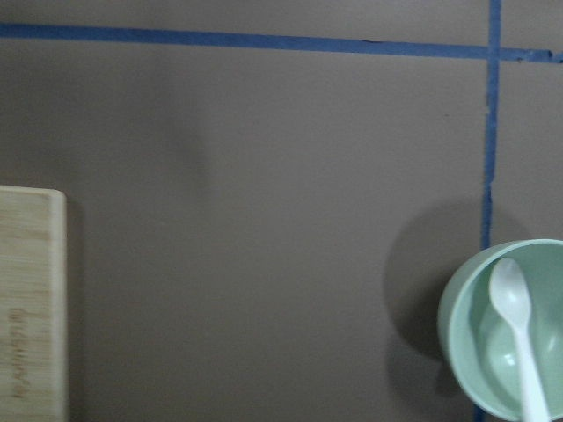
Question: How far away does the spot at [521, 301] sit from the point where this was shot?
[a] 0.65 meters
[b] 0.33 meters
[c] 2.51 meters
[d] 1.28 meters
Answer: b

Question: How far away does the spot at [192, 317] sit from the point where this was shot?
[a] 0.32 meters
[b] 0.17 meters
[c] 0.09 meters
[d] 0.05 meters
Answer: a

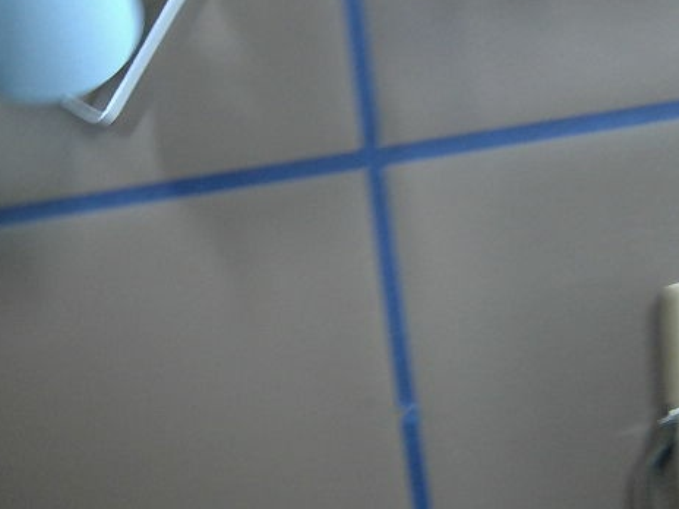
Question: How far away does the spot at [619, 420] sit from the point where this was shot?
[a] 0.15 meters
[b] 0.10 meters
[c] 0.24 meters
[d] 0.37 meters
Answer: d

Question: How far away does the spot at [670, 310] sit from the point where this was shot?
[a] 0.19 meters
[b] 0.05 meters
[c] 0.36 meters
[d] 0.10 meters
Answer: c

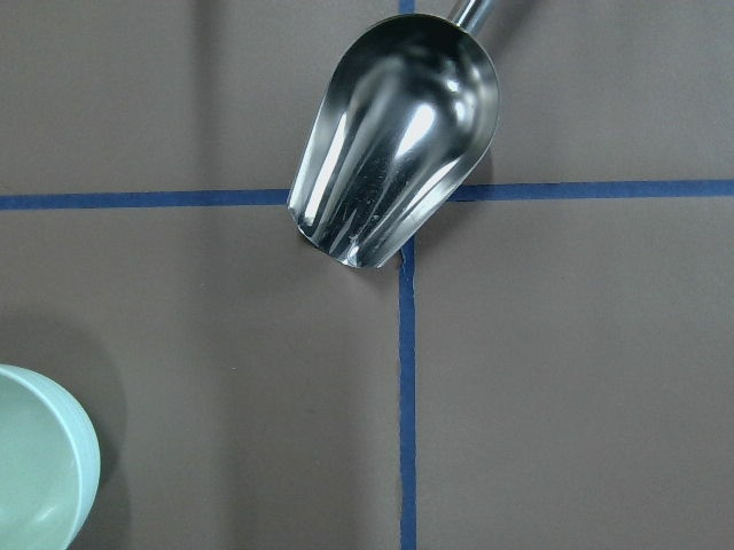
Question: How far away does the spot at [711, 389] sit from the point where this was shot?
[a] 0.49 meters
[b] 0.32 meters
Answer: b

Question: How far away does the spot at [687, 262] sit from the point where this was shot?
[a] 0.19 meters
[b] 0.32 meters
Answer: b

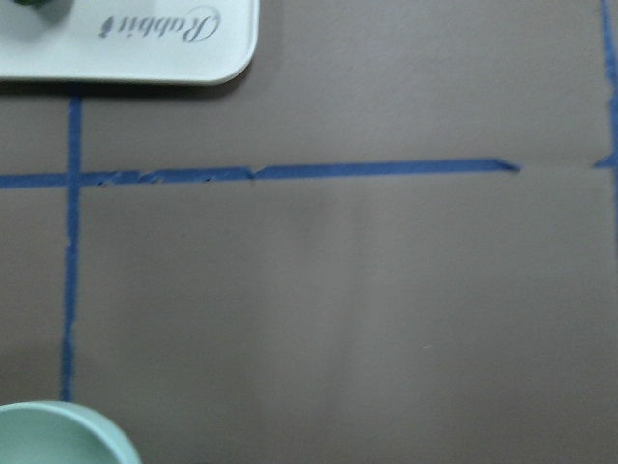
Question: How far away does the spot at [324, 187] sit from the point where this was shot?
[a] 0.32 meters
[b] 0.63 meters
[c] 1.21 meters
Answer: a

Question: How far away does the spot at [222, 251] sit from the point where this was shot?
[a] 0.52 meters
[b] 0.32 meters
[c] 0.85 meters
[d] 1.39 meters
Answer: b

